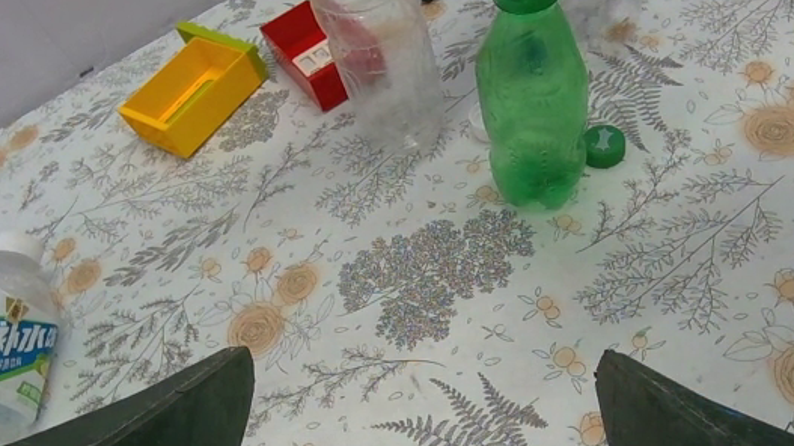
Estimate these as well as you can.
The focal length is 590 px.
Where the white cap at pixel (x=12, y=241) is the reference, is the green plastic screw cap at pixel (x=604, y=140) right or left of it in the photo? right
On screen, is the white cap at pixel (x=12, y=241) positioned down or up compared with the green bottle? down
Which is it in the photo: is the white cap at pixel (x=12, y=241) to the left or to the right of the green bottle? left
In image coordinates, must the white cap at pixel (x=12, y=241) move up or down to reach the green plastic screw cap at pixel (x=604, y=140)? up
